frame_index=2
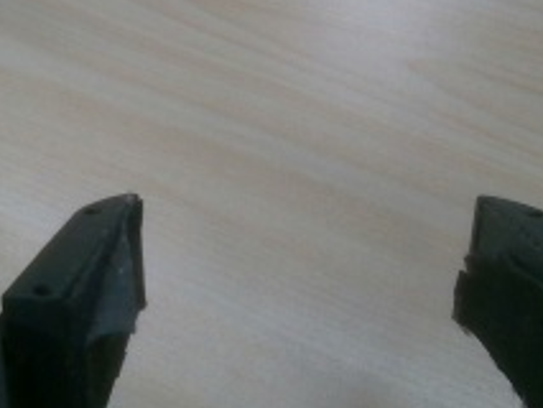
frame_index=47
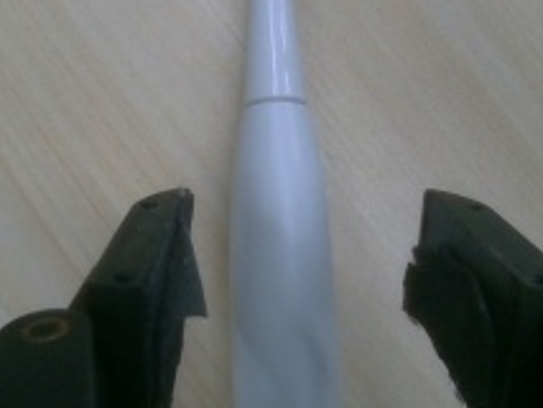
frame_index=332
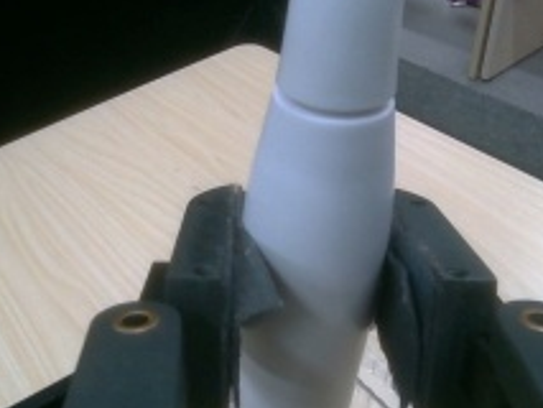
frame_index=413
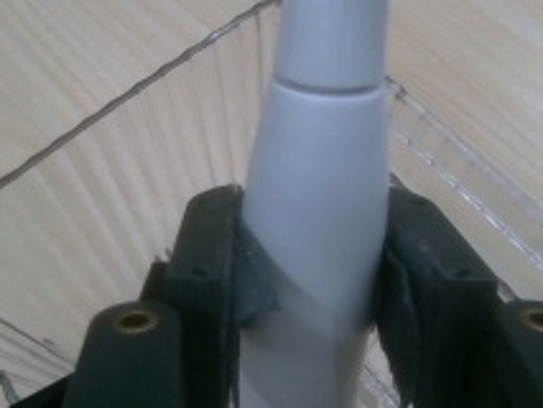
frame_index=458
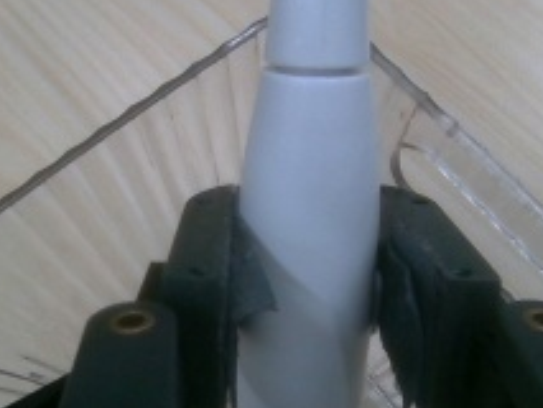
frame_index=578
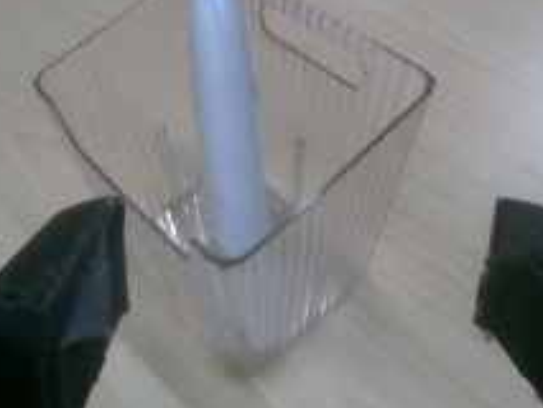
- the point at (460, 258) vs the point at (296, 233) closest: the point at (296, 233)
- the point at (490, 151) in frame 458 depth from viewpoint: 22 cm
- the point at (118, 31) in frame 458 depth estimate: 24 cm
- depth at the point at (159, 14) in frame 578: 21 cm
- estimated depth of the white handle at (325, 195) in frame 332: 8 cm
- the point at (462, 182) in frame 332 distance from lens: 45 cm
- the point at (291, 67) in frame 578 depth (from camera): 22 cm
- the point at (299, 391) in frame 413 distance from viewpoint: 10 cm
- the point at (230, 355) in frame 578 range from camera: 22 cm
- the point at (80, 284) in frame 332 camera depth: 39 cm
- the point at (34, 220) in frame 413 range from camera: 22 cm
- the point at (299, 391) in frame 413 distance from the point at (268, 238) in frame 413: 3 cm
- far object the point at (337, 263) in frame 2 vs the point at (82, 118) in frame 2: the point at (82, 118) in frame 2
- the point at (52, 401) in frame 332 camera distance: 7 cm
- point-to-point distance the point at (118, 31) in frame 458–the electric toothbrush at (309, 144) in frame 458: 18 cm
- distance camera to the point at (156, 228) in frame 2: 16 cm
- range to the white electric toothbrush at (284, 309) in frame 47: 13 cm
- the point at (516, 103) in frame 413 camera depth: 25 cm
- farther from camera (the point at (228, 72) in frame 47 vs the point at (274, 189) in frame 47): the point at (228, 72) in frame 47
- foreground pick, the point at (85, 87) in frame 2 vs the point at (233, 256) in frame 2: the point at (233, 256) in frame 2
